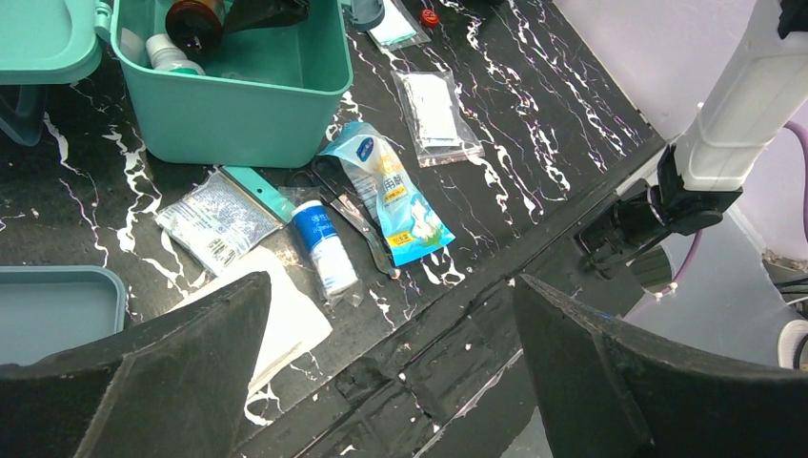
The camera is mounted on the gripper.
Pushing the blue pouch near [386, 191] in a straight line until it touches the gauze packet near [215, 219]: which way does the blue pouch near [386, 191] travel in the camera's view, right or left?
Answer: left
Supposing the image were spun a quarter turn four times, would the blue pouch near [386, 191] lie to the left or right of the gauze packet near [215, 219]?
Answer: right
